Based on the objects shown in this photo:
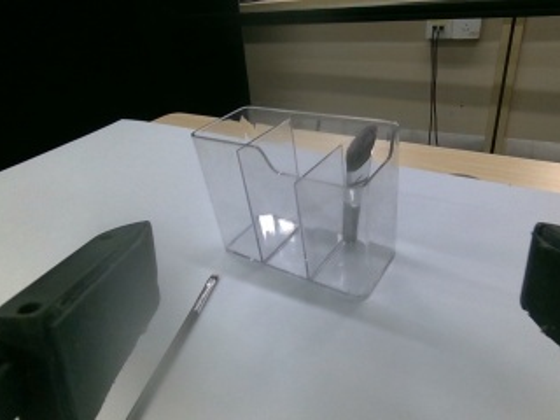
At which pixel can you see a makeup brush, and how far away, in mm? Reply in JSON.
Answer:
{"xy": [354, 179], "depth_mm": 196}

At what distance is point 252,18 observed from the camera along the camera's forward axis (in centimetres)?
120.2

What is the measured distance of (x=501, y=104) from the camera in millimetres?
1277

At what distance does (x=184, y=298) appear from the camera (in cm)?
27.2

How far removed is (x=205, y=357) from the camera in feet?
0.75

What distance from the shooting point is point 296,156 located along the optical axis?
0.29m

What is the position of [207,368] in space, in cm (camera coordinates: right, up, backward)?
(-4.2, -9.2, -22.2)

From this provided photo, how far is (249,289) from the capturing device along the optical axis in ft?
0.89

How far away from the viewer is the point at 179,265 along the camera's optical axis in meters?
0.30

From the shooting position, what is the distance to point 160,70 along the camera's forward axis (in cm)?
112.0

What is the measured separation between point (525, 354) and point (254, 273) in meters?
0.18

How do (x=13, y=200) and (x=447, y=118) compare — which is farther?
(x=447, y=118)

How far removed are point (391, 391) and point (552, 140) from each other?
1.43 metres

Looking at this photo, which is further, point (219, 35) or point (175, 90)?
point (219, 35)

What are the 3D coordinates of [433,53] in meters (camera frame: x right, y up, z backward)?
(0.540, 0.552, -1.300)

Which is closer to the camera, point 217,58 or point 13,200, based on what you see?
point 13,200

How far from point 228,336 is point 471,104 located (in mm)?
1390

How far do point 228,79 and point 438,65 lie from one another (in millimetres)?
746

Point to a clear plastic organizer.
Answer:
[301, 198]
